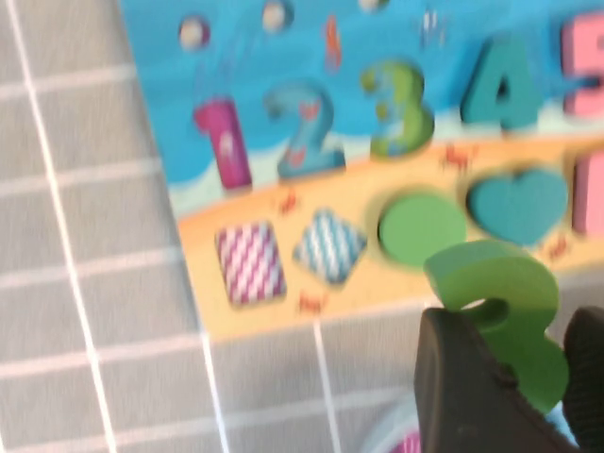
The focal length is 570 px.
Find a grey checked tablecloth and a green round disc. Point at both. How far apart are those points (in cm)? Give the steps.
Grey checked tablecloth: at (85, 274), depth: about 23.9 cm
Green round disc: at (419, 227), depth: about 22.6 cm
Gap in the image plane: about 13.7 cm
Depth gap = 23.9 - 22.6 = 1.3 cm
Distance = sqrt(gap in the image plane^2 + depth gap^2) = sqrt(13.7^2 + 1.3^2) = 13.8 cm
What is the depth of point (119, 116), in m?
0.233
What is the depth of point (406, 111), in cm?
22.7
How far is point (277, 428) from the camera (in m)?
0.245
